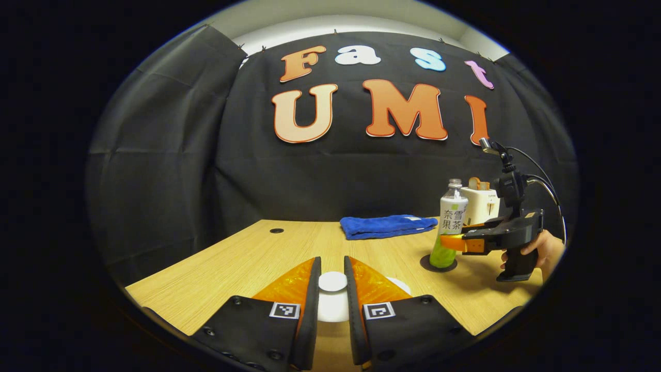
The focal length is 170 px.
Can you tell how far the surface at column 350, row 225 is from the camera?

64.2 cm

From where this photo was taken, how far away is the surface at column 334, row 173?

75.9 cm

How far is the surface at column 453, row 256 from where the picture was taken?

29.5 cm

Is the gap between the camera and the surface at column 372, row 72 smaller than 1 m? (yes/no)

yes

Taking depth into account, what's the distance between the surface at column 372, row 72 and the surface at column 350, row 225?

86.5 cm

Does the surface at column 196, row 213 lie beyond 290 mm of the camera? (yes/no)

yes

